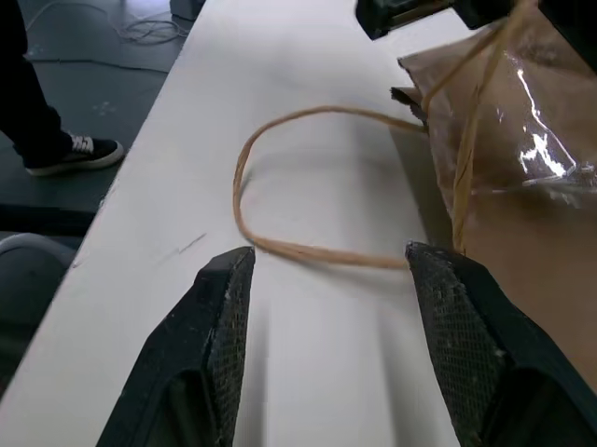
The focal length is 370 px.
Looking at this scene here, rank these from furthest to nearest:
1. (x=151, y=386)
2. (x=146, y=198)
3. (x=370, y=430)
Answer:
1. (x=146, y=198)
2. (x=370, y=430)
3. (x=151, y=386)

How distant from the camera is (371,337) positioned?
0.496ft

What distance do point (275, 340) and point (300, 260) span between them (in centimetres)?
3.9

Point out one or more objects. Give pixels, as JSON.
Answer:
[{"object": "glossy clear film", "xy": [545, 141]}]

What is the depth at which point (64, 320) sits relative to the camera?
0.465 ft

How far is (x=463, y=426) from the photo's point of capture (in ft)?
0.23

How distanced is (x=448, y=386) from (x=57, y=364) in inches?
5.16

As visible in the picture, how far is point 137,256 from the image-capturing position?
162 millimetres

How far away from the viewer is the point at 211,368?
0.06m

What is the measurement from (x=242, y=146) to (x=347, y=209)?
70mm

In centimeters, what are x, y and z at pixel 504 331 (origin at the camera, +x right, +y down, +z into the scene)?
(3.6, 1.8, 6.3)

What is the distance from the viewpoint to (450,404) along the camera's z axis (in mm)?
76

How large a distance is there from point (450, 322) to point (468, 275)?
11mm

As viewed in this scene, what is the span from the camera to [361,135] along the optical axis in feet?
0.75

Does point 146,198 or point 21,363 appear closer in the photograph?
point 21,363

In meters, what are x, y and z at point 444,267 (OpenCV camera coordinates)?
(0.033, 0.010, 0.081)

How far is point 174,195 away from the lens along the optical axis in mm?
185

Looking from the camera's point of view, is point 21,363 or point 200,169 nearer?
point 21,363
